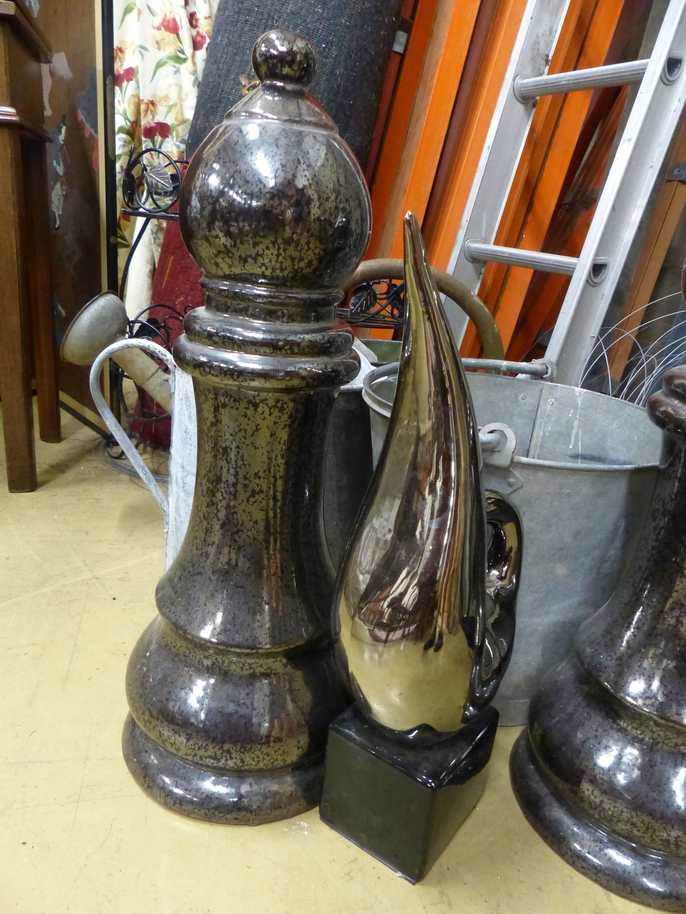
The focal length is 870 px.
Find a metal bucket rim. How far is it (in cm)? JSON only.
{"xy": [524, 461], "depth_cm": 83.5}
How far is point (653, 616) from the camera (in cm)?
74.0
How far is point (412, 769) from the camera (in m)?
0.703
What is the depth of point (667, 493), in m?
0.735
